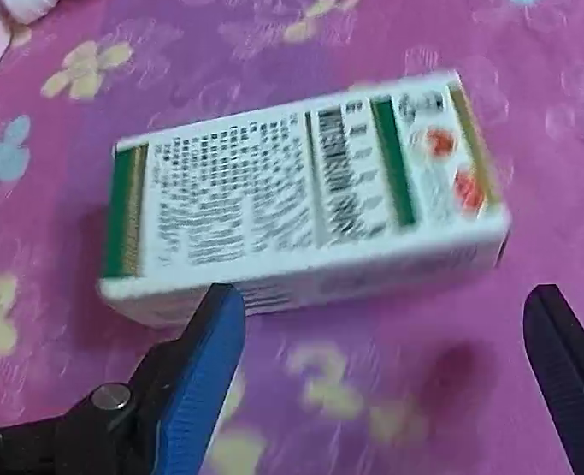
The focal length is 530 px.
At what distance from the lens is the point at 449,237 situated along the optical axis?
115 millimetres

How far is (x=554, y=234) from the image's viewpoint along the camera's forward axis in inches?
5.35

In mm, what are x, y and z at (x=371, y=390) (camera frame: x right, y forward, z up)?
(19, 132, -40)

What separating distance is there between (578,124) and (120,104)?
0.17 metres

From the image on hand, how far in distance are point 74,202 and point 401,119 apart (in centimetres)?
12.1

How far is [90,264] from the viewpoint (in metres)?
0.17

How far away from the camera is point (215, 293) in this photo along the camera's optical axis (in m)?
0.12

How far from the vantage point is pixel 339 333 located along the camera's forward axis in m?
0.14

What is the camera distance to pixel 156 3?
22.1cm

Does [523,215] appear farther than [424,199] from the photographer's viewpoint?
Yes

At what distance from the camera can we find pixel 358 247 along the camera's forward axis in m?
0.12

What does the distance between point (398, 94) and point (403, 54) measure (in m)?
0.05

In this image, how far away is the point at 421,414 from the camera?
0.13 m

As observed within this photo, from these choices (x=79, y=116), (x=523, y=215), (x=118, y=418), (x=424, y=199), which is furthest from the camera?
(x=79, y=116)

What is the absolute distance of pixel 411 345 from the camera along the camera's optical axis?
134 mm

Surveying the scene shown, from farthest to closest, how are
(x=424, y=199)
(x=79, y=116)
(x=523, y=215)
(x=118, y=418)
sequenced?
1. (x=79, y=116)
2. (x=523, y=215)
3. (x=424, y=199)
4. (x=118, y=418)

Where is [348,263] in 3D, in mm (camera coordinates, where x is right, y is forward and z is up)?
(13, 119, -6)

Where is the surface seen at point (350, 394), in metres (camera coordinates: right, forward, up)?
(0.014, 0.132, -0.041)

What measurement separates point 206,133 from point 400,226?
0.06 m

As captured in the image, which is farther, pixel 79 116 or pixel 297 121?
pixel 79 116

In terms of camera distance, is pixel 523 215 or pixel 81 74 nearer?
pixel 523 215

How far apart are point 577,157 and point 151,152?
0.13 m

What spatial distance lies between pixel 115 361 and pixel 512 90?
6.07 inches
